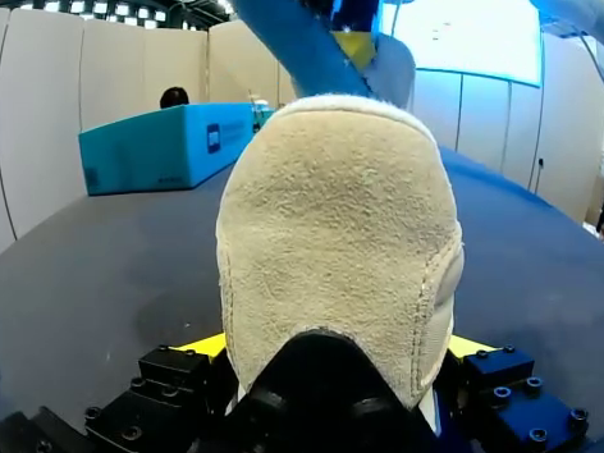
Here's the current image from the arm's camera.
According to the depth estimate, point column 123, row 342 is 5.4 in from the camera.
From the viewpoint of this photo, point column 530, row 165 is 65.8 in away.
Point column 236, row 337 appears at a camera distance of 2.8 in.
